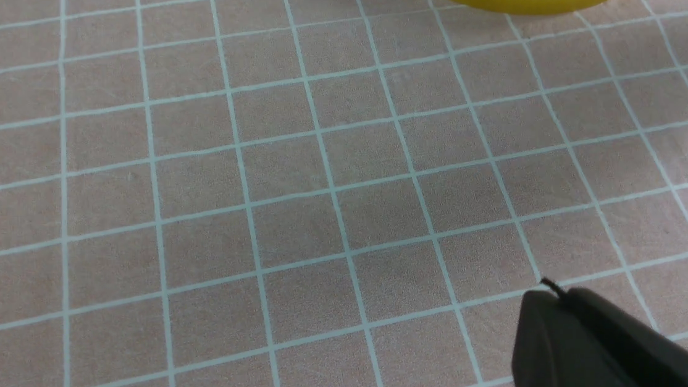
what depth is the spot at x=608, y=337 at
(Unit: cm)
9.7 centimeters
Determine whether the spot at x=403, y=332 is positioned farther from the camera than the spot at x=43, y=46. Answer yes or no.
no
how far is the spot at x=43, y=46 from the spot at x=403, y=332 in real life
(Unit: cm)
28.1 centimeters
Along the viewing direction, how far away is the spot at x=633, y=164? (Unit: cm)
32.6 centimeters
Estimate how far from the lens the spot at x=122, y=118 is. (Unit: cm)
32.9 centimeters
